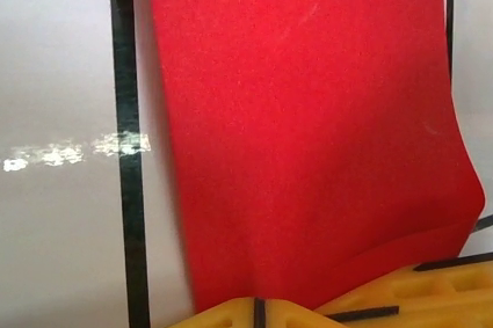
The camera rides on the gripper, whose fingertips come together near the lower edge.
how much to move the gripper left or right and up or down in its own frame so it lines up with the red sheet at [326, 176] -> right by 1.6 centimeters, up by 2.0 centimeters
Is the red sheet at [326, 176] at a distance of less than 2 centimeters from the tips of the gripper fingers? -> no
